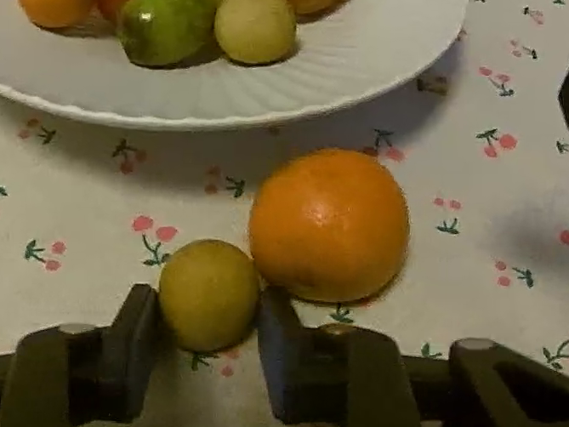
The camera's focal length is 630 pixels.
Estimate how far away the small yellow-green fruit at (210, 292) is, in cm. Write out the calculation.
Physical span ≈ 2.9 cm
Edges: (210, 240), (210, 353)
Apparent span = 353 - 240 = 113 px
Distance = focal length · physical span / apparent span = 630 · 2.9 / 113 = 16.2 cm
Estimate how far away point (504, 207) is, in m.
0.193
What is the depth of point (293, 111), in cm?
16.3
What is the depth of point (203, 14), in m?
0.211
